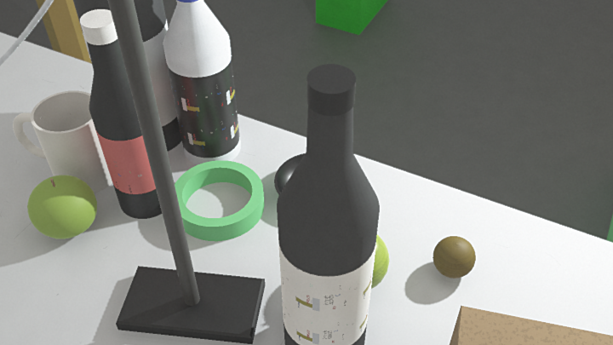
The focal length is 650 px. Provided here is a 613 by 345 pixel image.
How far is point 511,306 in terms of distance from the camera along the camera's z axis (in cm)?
62.9

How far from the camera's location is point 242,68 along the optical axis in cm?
246.8

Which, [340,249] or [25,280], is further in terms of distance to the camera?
[25,280]

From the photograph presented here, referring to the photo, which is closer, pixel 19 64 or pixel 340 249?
pixel 340 249

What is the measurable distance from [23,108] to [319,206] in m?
0.565

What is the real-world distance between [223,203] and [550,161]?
164.1cm

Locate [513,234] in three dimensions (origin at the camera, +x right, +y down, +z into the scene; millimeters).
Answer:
(225, 67, 693)

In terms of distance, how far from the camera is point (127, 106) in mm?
612

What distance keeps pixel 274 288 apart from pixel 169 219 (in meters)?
0.163

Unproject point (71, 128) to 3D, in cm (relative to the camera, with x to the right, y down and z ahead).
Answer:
(-27.0, -5.1, 75.3)

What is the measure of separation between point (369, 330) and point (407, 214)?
0.156m

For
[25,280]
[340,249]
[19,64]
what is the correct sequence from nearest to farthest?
[340,249]
[25,280]
[19,64]

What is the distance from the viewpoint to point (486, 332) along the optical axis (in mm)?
523

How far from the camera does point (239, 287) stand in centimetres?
63.0

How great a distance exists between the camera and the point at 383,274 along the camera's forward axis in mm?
617

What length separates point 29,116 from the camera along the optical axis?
0.711 metres

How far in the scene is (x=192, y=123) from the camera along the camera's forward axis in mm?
725

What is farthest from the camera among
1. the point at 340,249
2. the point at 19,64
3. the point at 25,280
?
the point at 19,64

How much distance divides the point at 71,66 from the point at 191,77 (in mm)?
316

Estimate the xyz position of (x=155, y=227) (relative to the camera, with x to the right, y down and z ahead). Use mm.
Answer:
(-164, 59, 705)

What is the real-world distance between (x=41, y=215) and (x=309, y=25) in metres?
2.140

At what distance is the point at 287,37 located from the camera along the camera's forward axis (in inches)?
102.89
